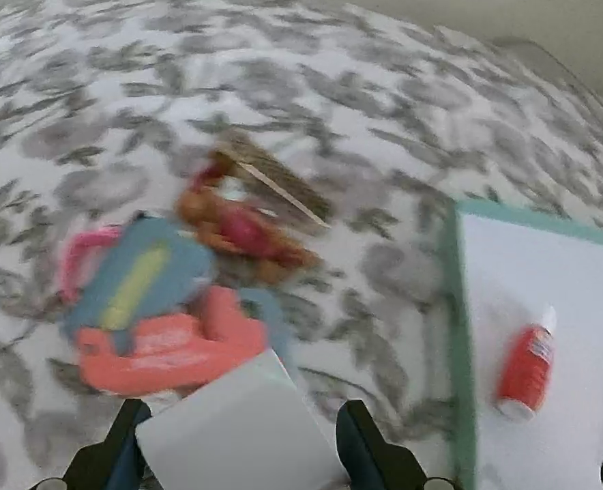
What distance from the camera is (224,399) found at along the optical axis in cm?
8.8

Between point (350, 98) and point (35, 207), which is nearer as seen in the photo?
point (35, 207)

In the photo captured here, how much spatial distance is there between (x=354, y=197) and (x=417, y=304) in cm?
8.1

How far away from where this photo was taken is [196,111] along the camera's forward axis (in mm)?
306

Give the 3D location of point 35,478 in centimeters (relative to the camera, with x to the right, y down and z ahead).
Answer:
(-13.5, 11.8, 15.9)

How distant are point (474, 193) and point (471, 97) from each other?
0.128 metres

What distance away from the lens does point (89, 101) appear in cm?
30.8

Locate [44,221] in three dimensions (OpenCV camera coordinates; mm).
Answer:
(-168, -20, 242)

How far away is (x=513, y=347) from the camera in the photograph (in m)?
0.220

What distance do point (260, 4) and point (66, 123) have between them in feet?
0.841

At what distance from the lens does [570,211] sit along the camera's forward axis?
12.09 inches

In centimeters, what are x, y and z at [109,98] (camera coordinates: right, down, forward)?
(-15.5, -12.8, 31.1)

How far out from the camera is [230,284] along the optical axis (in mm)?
234

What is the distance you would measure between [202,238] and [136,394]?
8.5cm

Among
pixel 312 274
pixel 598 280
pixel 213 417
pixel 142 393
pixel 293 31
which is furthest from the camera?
pixel 293 31

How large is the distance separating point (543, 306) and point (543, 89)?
29.9cm

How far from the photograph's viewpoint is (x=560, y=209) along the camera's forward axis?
30.5cm

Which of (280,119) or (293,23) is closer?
(280,119)

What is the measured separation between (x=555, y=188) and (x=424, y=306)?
189 mm

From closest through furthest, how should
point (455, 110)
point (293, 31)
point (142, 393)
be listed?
1. point (142, 393)
2. point (455, 110)
3. point (293, 31)

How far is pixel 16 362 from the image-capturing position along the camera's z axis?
0.190 meters

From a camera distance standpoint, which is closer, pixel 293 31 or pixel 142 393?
pixel 142 393

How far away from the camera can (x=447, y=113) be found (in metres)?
0.341
